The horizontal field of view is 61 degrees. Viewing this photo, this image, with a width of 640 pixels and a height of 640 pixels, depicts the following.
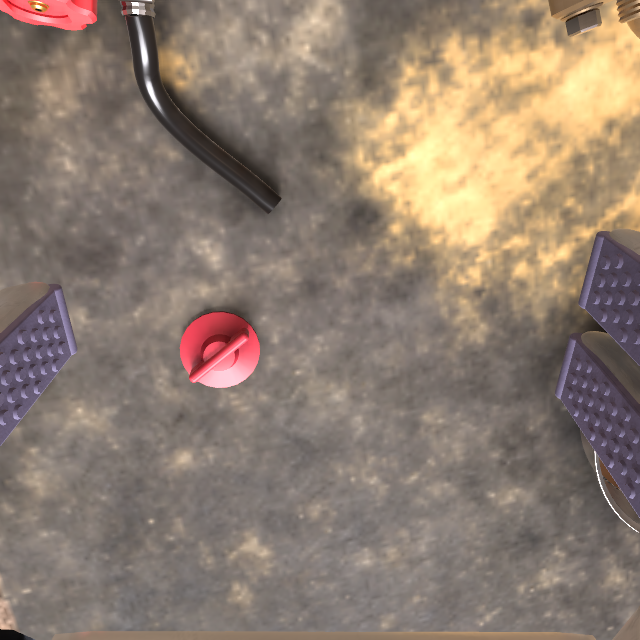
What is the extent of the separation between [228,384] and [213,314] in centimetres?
3.9

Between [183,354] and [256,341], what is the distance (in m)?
0.039

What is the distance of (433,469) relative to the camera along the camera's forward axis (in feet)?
1.061

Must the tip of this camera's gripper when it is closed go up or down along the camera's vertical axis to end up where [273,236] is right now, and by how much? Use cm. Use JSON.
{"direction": "up", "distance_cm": 4.2}

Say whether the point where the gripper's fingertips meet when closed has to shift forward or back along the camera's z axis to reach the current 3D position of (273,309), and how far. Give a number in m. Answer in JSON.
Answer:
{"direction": "forward", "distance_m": 0.158}

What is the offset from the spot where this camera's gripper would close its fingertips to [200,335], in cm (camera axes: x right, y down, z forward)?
(-6.3, 0.9, 15.2)

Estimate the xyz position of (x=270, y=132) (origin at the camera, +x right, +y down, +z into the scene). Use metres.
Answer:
(-0.024, -0.093, 0.268)

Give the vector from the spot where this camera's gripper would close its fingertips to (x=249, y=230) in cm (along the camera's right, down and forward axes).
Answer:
(-3.7, -4.5, 14.7)

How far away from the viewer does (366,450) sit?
0.315 meters

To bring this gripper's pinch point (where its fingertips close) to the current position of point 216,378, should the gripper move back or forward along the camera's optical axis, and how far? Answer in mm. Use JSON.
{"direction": "forward", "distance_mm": 159}

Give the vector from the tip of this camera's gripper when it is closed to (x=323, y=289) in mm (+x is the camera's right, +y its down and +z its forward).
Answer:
(1, -16, 159)

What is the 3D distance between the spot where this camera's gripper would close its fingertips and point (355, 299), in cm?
16.4

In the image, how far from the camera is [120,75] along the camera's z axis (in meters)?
0.254

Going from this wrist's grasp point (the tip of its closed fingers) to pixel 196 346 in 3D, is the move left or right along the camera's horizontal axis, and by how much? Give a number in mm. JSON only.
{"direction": "left", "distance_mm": 65}

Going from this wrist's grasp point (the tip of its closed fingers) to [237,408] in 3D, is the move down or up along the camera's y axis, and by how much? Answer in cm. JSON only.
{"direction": "down", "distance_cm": 5.0}

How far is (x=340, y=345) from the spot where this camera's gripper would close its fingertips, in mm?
169

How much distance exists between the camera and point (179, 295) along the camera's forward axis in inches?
11.07

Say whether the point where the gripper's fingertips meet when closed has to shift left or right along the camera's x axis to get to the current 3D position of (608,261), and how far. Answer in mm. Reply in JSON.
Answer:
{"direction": "right", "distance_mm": 60}

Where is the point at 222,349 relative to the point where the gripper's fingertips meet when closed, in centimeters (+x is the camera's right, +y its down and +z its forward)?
(-5.0, 1.6, 14.4)
